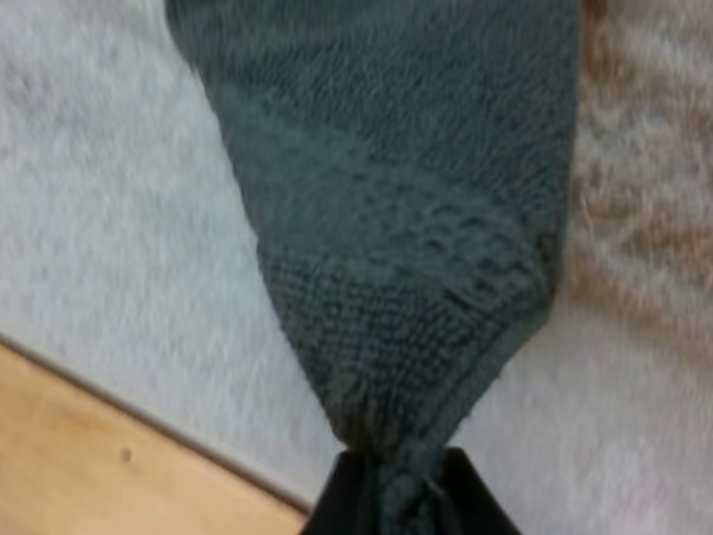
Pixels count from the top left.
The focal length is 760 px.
**depth from camera for point column 134, row 228
(in millimeters)**
285

**Compute the norm of the vector from point column 129, row 91 to the mat at column 73, row 149. (in millimeters)**
32

**From point column 181, row 219, how far is point column 88, row 173? (in millimeters)**
39

**Camera distance of point column 139, row 163? (in millimeters)**
280

**If I drew a straight line from point column 114, row 130 to point column 36, row 156, how long would it be? (in millimeters)**
33

**please estimate depth for the mat at column 73, row 149
(in millimeters)**
283

**Give me the depth of point column 129, row 91. (in millimeters)**
274

**What is the depth value of point column 181, row 219? (in millimeters)**
281

